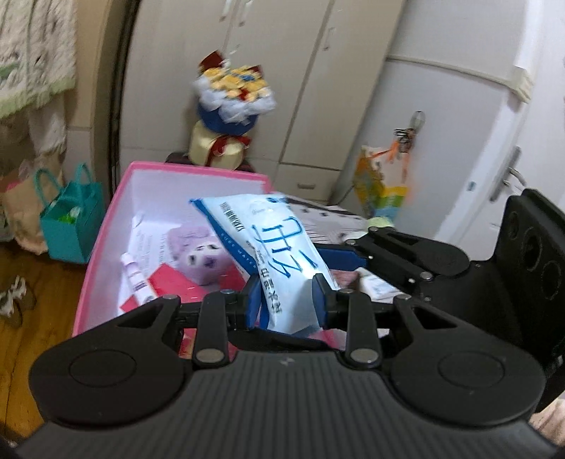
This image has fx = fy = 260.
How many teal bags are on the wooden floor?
Just one

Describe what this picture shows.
A black gripper holds a white and blue package over a pink-edged box of assorted items, in a room with pale cabinets and a white door.

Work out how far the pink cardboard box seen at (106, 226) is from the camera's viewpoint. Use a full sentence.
From where the picture was taken, the pink cardboard box seen at (106, 226) is about 22.2 centimeters away.

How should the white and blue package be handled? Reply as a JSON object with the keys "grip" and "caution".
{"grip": "gentle but steady", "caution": "avoid squeezing hard enough to tear or burst the packaging"}

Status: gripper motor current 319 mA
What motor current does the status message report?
The reported motor current is 319 mA.

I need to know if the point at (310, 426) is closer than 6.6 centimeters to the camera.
Yes.

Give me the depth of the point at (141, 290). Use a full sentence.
Relative to the camera, the point at (141, 290) sits at a depth of 26.5 centimeters.

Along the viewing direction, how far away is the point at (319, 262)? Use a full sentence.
The point at (319, 262) appears at a camera distance of 16.9 centimeters.

